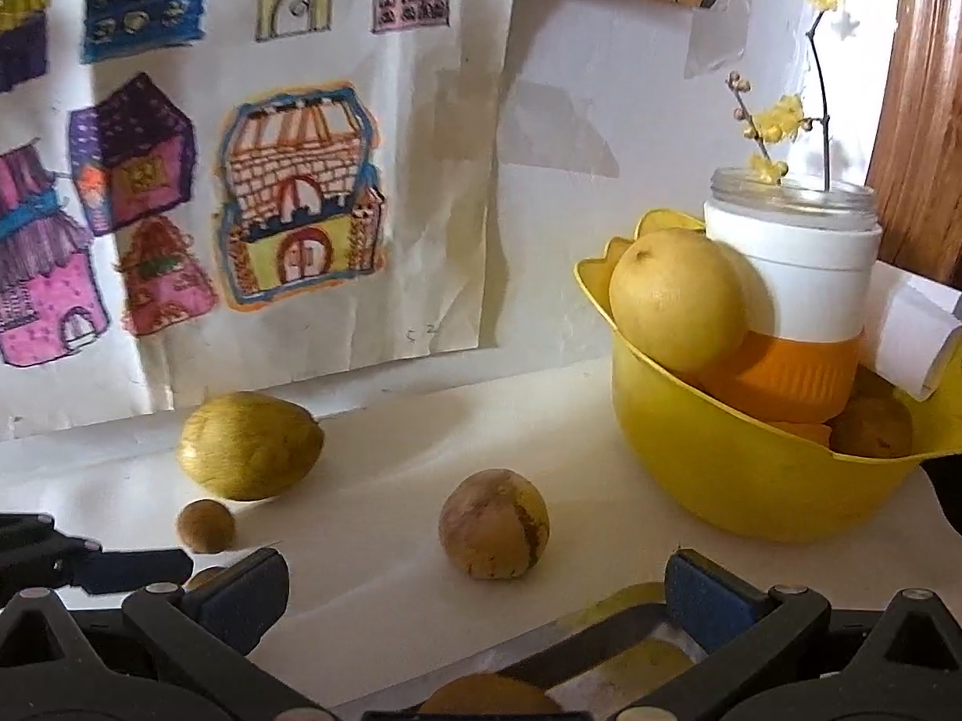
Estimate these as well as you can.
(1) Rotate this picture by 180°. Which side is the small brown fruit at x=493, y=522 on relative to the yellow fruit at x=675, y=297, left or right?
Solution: Right
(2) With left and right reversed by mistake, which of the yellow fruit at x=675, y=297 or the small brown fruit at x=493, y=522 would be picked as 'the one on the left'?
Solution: The yellow fruit
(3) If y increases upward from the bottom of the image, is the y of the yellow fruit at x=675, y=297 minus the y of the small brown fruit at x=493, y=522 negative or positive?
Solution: Positive
